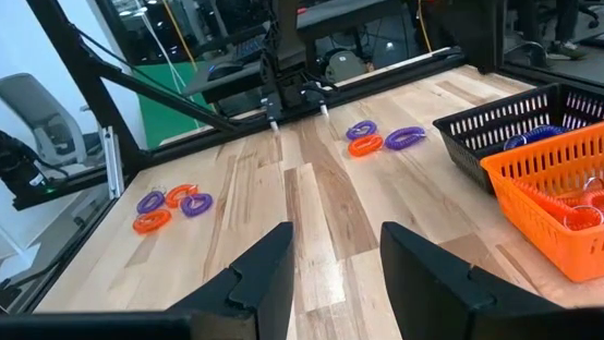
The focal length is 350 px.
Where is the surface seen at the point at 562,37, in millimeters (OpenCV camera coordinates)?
(2121, -1082, 2840)

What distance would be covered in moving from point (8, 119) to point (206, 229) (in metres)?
2.945

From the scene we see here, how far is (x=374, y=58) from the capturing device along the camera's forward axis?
11.017 ft

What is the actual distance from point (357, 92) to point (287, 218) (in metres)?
0.407

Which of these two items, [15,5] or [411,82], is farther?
[15,5]

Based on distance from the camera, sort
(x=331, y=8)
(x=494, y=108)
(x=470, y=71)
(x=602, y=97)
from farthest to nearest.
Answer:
(x=331, y=8), (x=470, y=71), (x=494, y=108), (x=602, y=97)

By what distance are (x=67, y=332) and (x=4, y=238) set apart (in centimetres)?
347.1

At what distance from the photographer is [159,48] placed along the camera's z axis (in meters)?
3.601

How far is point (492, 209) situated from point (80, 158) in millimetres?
2884

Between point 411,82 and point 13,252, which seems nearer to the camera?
point 411,82

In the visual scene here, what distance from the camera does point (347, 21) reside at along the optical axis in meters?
1.111

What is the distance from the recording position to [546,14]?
286.5 centimetres

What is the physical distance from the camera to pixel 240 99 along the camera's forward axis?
1.130 metres

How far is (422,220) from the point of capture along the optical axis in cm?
34.4

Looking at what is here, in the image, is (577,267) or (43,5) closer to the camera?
(577,267)

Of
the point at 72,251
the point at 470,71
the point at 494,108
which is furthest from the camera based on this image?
the point at 470,71

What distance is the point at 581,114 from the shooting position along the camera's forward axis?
36.6 cm

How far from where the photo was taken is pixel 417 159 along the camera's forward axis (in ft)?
1.474

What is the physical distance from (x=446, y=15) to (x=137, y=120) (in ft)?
9.533

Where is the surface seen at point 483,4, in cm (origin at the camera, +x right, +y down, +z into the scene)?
(13.3, -12.1, 25.7)

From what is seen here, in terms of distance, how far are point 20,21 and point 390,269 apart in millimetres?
3732

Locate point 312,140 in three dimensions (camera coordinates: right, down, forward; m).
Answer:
(0.018, -0.051, 0.613)

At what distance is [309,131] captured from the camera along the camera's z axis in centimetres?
65.6
